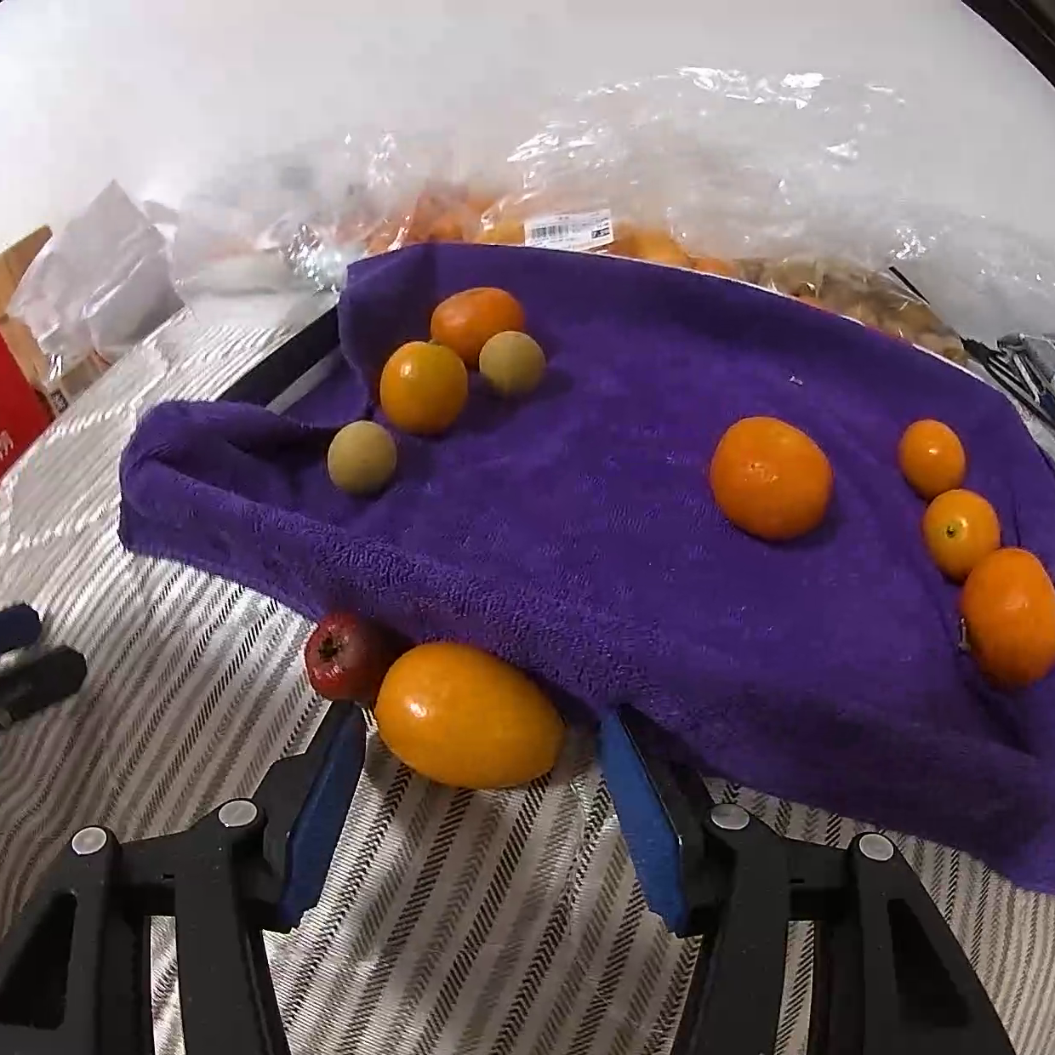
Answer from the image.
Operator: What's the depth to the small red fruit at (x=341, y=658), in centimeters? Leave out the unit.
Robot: 12
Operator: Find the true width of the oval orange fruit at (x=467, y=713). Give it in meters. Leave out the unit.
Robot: 0.04
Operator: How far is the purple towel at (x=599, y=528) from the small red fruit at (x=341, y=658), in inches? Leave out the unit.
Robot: 3
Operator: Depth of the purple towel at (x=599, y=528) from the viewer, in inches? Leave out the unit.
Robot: 6
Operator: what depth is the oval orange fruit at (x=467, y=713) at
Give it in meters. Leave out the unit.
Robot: 0.10
